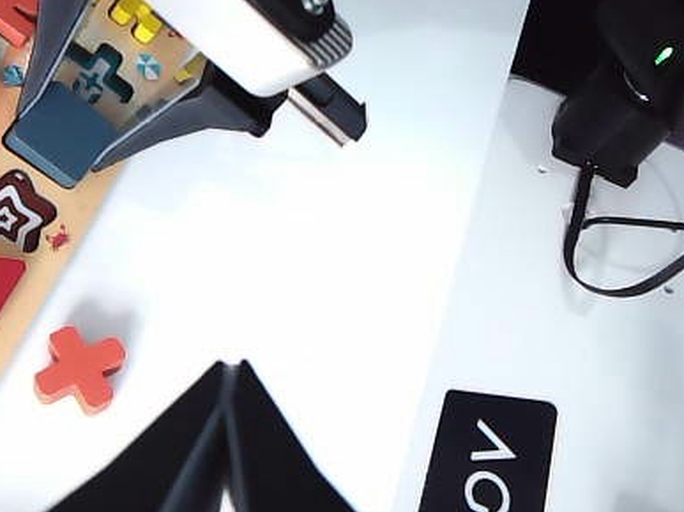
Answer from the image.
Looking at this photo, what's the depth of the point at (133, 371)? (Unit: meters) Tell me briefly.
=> Roughly 0.35m.
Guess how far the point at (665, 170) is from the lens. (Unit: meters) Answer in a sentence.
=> The depth is 0.65m.
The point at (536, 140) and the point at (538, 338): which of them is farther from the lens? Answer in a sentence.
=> The point at (536, 140) sits farther back.
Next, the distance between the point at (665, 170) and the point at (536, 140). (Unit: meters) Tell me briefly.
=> Around 0.11m, point to point.
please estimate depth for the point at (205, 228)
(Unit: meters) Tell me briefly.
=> Estimated at 0.40m.
